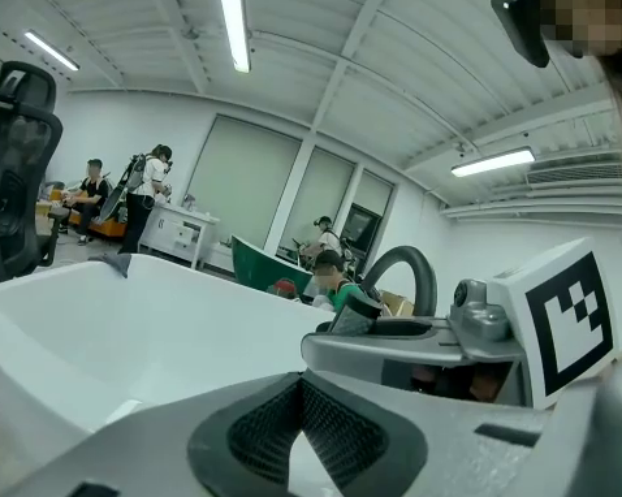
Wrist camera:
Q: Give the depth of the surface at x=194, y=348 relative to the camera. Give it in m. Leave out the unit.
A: 0.62
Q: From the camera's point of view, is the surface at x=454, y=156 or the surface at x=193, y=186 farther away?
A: surface at x=193, y=186
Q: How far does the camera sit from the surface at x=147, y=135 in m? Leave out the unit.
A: 2.60
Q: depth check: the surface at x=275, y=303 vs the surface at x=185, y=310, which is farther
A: surface at x=275, y=303
